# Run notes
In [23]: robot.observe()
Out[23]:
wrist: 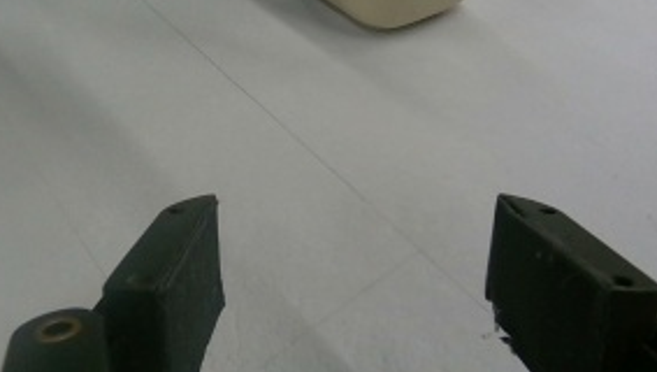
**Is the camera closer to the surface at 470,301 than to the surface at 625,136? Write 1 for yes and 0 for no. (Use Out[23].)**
1

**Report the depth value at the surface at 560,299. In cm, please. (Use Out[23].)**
Roughly 8 cm

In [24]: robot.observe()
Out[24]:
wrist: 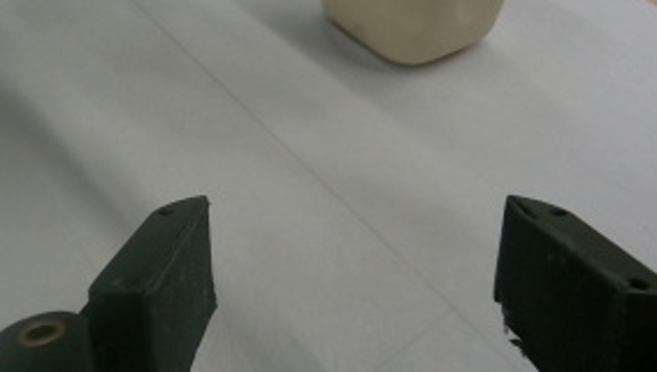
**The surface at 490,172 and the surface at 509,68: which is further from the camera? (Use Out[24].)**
The surface at 509,68

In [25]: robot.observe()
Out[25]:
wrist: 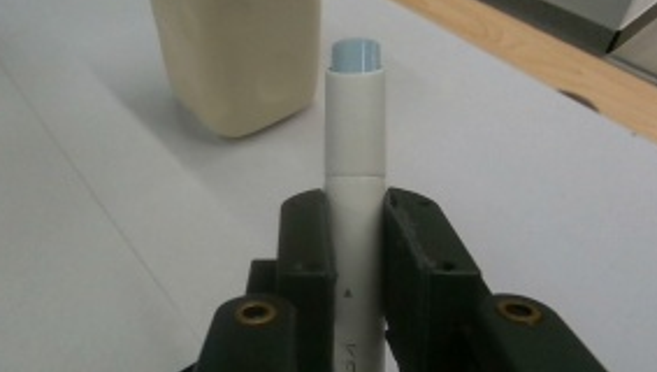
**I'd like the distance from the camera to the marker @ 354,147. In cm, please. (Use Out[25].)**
Roughly 9 cm

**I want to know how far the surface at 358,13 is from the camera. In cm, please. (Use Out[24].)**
Roughly 26 cm

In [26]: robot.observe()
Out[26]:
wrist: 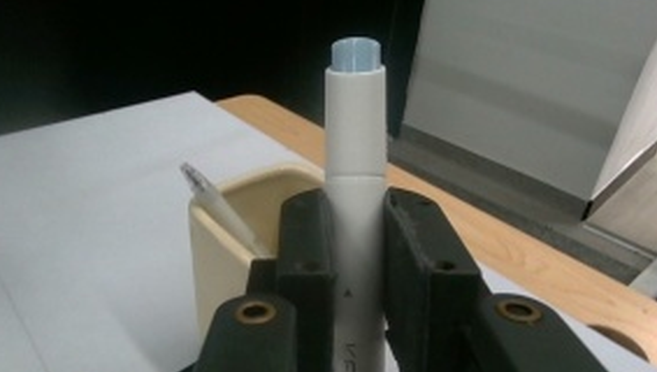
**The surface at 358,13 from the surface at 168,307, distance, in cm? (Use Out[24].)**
Roughly 22 cm

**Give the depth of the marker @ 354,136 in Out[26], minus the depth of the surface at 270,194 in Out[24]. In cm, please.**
-11 cm

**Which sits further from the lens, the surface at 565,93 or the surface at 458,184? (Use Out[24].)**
The surface at 565,93

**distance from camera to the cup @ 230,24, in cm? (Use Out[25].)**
Roughly 25 cm

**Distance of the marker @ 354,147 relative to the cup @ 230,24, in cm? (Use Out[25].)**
Roughly 18 cm

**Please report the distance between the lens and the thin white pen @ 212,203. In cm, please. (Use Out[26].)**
Roughly 25 cm

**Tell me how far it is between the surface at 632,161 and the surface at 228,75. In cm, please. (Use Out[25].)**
Roughly 25 cm

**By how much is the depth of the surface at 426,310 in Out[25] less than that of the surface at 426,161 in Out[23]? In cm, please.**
14 cm

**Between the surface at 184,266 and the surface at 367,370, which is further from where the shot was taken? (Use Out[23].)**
The surface at 367,370

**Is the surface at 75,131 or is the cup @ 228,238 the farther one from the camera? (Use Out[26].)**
The surface at 75,131

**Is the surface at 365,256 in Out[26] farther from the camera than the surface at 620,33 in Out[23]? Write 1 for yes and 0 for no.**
0

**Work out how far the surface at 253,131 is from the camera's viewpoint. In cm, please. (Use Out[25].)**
Roughly 31 cm

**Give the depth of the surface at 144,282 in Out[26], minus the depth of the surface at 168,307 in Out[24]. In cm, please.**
28 cm

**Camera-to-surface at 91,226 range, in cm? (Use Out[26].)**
Roughly 40 cm

